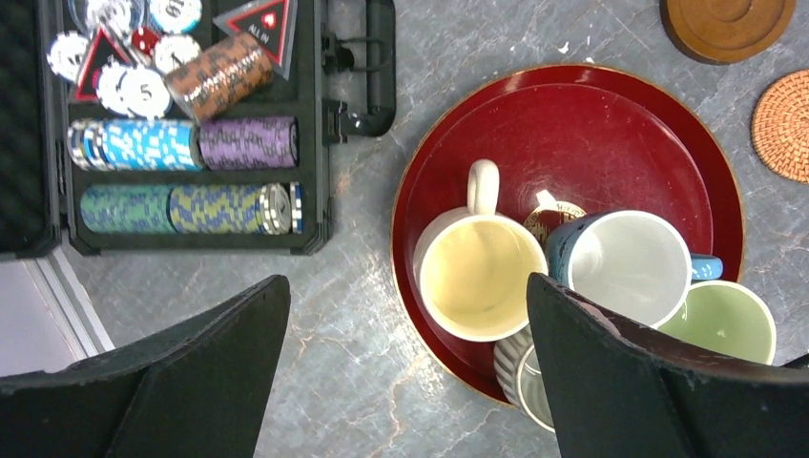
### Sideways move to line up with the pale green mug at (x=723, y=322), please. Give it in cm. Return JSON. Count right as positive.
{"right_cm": 24.5}

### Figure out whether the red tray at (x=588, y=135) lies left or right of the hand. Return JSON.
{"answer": "right"}

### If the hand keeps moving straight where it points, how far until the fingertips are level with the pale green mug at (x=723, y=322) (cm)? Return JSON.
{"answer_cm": 6.4}

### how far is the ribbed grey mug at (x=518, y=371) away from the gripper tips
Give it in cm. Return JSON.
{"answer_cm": 19.1}

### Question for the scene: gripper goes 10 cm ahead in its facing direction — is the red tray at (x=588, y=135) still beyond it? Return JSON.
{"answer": true}

